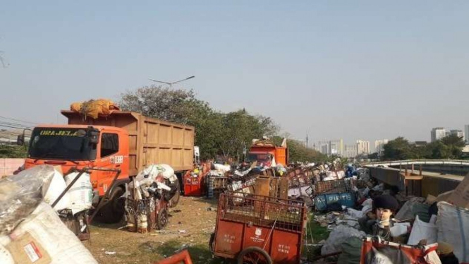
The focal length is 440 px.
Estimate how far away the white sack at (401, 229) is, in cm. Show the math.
Edge pixels: (389, 229), (409, 229)
True size ≈ 24.0 cm
Apparent size = 409 − 389 = 20 px
Depth = focal length × true size ÷ apparent size = 440 × 24.0 ÷ 20 = 528.0 cm
